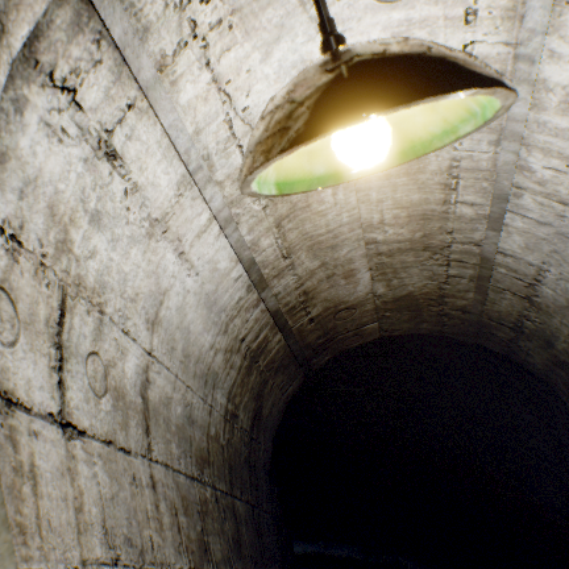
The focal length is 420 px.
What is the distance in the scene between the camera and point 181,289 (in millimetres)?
1330

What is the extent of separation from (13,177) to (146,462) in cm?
93

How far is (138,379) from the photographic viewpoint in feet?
4.15

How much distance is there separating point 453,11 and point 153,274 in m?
1.00

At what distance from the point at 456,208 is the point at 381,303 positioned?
685 mm

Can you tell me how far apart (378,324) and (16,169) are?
72.5 inches

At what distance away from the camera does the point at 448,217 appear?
154 centimetres

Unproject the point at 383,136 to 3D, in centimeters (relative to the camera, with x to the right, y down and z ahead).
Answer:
(17, -26, 75)

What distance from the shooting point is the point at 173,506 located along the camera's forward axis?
1.42 m

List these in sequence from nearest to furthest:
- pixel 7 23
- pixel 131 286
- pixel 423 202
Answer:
1. pixel 7 23
2. pixel 131 286
3. pixel 423 202

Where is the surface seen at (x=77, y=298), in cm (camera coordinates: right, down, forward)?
(-51, 3, 99)

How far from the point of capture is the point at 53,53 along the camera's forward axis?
0.73 m

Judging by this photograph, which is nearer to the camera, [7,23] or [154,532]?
[7,23]

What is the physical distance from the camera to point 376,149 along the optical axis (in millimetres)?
754

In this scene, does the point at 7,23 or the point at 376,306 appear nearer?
the point at 7,23

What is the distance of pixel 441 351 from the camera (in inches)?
148

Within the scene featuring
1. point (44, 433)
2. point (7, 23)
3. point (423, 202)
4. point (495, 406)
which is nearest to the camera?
point (7, 23)

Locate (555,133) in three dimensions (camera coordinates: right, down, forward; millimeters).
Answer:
(701, -401, 1161)

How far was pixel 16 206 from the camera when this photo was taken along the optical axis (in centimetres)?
80

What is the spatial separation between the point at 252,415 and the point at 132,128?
1580 mm

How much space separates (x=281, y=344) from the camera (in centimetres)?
201

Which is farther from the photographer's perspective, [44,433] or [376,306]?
[376,306]

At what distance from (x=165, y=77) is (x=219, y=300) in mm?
816
